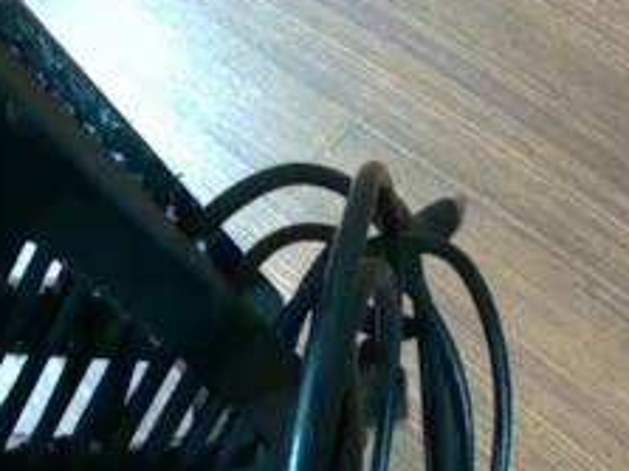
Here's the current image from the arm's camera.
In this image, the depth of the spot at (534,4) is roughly 48 cm.
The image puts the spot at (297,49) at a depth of 48 cm.
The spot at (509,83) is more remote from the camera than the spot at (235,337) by 35 cm.
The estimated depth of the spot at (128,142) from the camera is 16 cm.
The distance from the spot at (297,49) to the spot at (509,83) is 11 cm.
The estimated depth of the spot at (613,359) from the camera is 42 cm.
